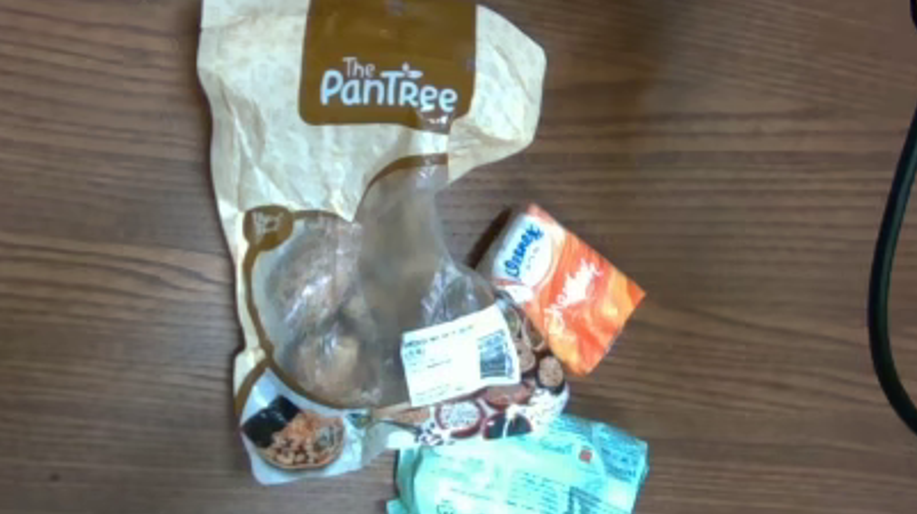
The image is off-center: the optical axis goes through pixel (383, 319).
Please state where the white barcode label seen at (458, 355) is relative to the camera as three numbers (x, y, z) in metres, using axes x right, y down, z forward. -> (0.032, 0.015, 0.308)
